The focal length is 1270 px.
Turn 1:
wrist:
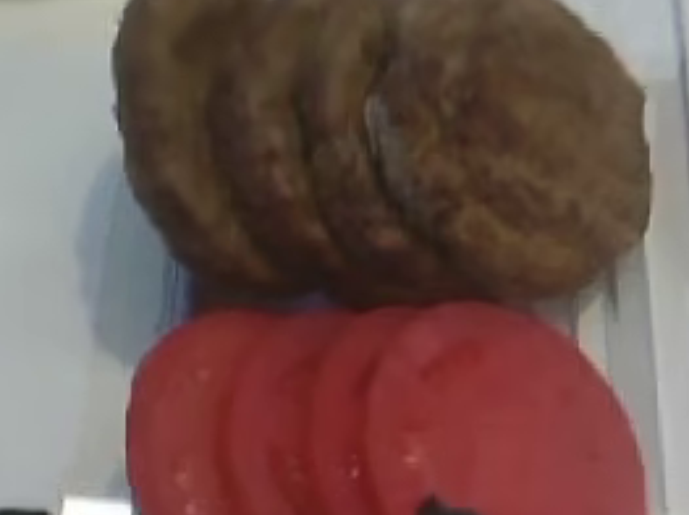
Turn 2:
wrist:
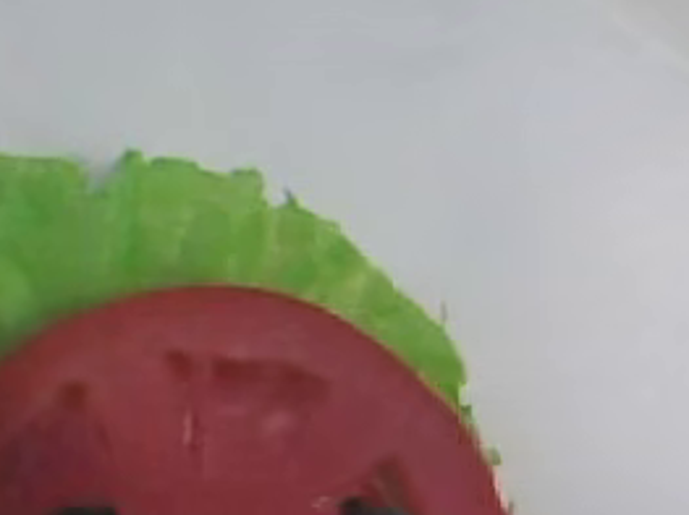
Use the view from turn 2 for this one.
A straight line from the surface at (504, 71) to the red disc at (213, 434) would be 80 millimetres long.
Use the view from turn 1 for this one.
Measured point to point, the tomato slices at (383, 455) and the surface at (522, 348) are 54 millimetres apart.
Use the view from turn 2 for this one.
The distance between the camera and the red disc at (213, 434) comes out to 178 millimetres.
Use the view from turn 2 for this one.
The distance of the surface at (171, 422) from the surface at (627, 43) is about 100 millimetres.
